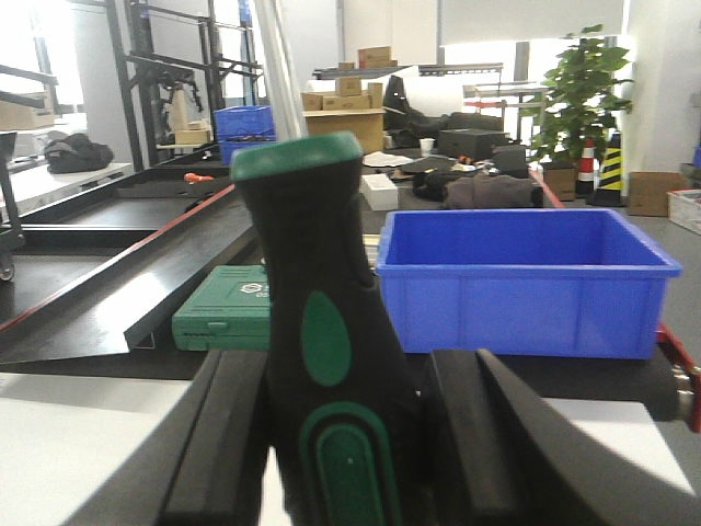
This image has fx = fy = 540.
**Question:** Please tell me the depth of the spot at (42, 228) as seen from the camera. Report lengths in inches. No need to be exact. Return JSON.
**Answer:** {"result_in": 79}

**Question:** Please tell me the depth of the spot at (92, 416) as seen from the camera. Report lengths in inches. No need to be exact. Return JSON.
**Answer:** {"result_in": 36}

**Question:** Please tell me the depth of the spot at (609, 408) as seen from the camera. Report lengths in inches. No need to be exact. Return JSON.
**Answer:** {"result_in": 33}

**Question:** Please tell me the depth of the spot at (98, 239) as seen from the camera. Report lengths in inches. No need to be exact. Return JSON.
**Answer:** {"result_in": 77}

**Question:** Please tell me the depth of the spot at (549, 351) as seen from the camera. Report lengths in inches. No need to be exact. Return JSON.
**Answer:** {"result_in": 36}

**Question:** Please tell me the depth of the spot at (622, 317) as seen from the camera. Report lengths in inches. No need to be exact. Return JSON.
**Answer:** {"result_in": 34}

